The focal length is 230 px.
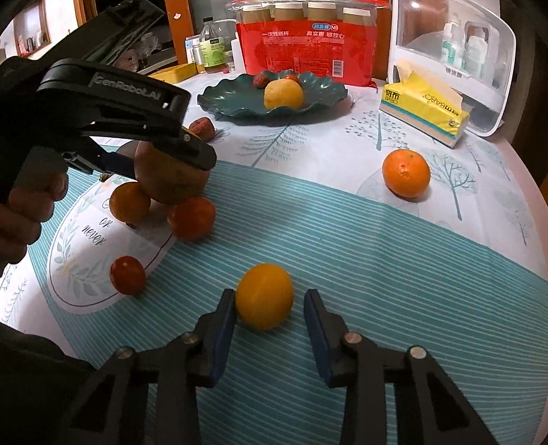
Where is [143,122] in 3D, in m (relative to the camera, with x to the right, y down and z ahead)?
(-0.067, -0.053, 0.094)

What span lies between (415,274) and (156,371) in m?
0.158

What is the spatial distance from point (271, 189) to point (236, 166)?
53 millimetres

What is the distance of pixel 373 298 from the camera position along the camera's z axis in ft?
0.404

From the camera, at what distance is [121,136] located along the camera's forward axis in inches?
4.05

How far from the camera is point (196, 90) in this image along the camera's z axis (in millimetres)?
433

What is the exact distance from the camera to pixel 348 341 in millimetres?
71

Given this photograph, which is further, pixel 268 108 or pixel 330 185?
pixel 268 108

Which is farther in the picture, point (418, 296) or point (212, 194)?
point (212, 194)

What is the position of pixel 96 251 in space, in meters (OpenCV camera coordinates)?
(-0.165, 0.024, 0.160)

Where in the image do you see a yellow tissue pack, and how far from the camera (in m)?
(425,108), 0.235 m

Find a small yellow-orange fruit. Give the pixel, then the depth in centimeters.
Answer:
(264,296), 10.3 centimeters

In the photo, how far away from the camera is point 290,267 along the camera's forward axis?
0.142 m

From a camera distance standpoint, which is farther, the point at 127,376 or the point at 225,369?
the point at 225,369

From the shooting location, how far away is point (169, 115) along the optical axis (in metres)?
0.091

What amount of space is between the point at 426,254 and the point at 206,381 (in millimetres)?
162

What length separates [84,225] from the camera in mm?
185

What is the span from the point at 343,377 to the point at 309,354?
0.165 feet

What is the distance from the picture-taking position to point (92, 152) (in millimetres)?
138
